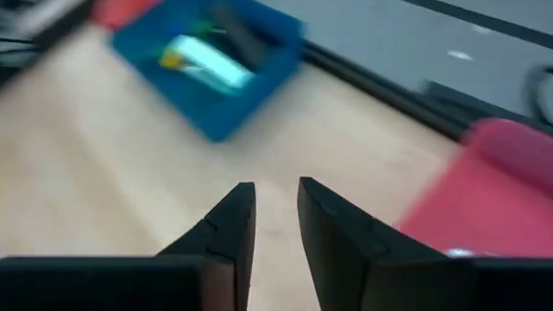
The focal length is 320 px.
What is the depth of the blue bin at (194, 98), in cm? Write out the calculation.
Actual size: about 19.0 cm
Opposite edges: (164, 95), (255, 1)
Apparent size = sqrt((255 - 164)^2 + (95 - 1)^2) = 131 px
Distance = focal length * actual size / apparent size = 320 * 19.0 / 131 = 46.4 cm
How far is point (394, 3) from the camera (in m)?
1.589
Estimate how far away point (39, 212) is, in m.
0.430
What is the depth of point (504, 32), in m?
1.346
